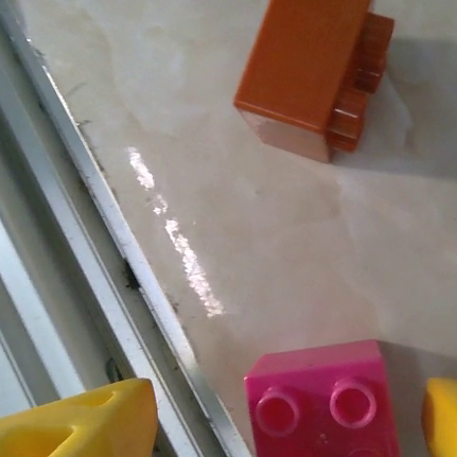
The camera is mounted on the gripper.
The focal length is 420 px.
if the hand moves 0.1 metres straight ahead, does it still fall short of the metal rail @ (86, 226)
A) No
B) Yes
A)
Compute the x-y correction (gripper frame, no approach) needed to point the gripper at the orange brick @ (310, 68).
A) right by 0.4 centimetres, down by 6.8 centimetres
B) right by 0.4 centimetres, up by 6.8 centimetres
B)
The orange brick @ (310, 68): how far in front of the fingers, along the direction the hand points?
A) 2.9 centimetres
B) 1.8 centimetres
B)
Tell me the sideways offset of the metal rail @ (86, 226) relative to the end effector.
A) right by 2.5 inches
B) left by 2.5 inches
B)
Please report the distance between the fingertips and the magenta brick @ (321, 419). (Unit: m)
0.008 metres
